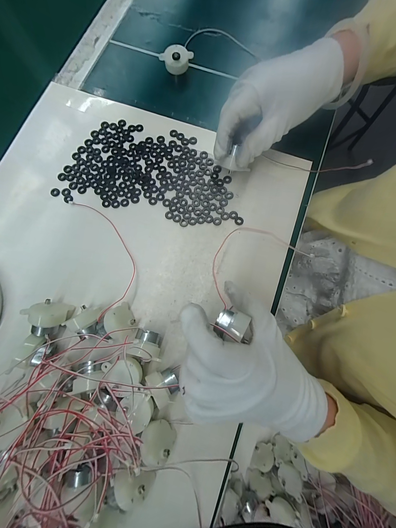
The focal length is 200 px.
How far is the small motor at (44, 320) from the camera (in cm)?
21.2
